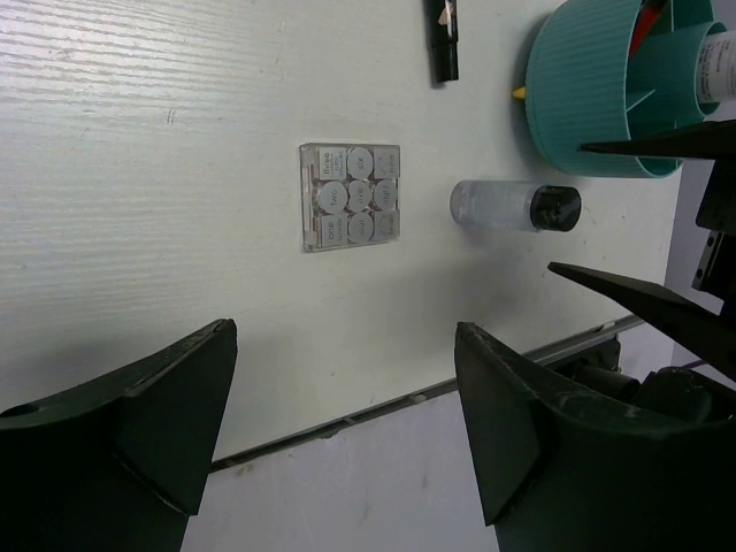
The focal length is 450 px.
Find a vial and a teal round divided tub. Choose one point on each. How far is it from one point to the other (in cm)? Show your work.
Vial: pixel (507, 205), depth ≈ 31.2 cm
Teal round divided tub: pixel (598, 92), depth ≈ 31.1 cm
Offset across the image ≈ 10.1 cm
Depth offset = 31.2 - 31.1 = 0.1 cm
Straight-line distance = √(offset across the image² + depth offset²) = √(10.1² + 0.1²) = 10.1 cm
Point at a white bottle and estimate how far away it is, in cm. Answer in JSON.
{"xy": [718, 62], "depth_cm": 29.3}
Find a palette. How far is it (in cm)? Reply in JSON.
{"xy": [350, 194], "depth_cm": 28.8}
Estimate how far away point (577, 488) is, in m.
0.065
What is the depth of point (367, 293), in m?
0.323
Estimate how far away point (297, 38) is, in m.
0.259
